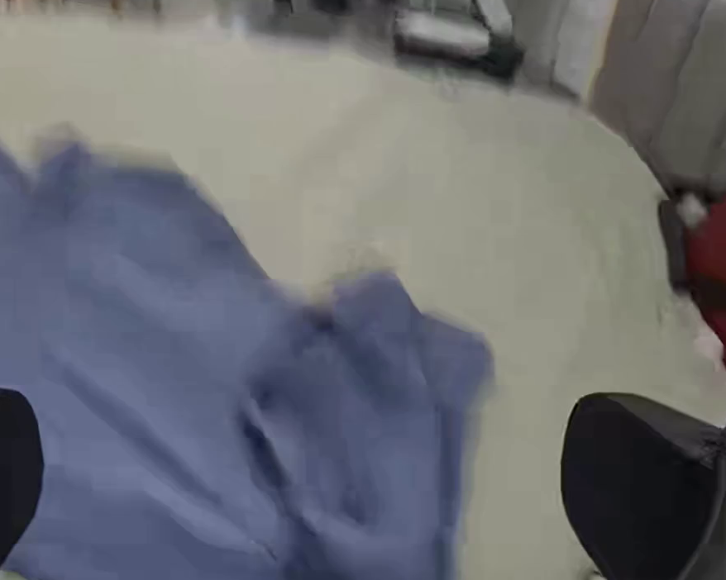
The point at x=293, y=55 is at a depth of 92 centimetres.
In this image, the depth of the point at x=293, y=204 is roughly 49 centimetres.
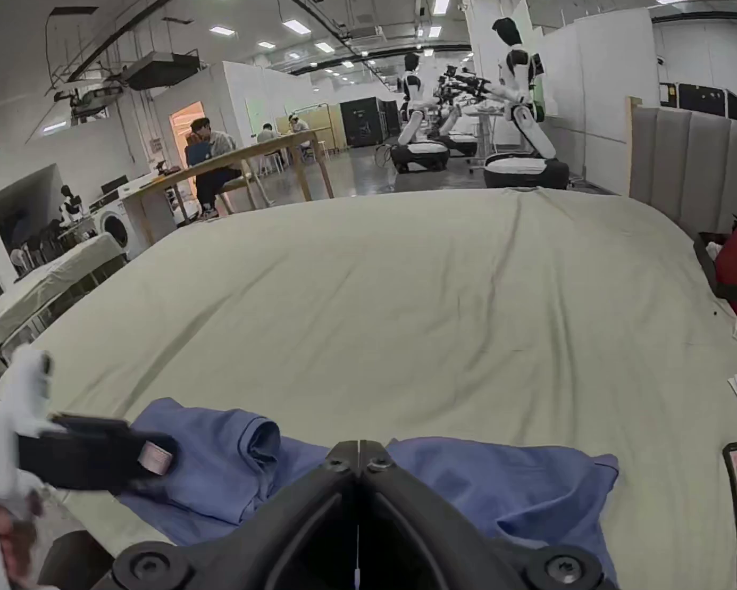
The point at x=598, y=423 is at a depth of 23 centimetres.
In this image, the depth of the point at x=410, y=147 is roughly 342 centimetres.
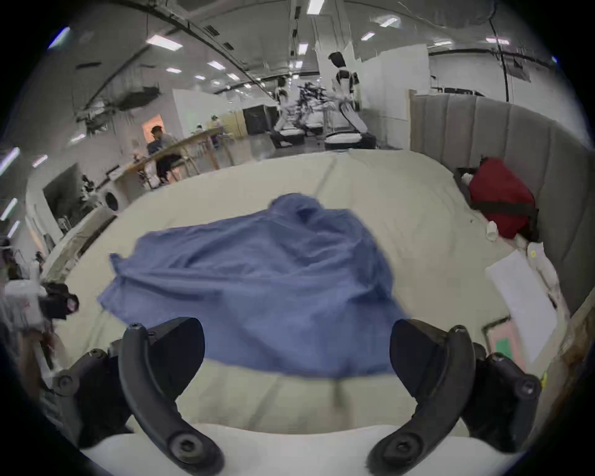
The point at x=432, y=203 is at a depth of 37 centimetres.
In this image, the depth of the point at x=173, y=295 is roughly 25 centimetres.
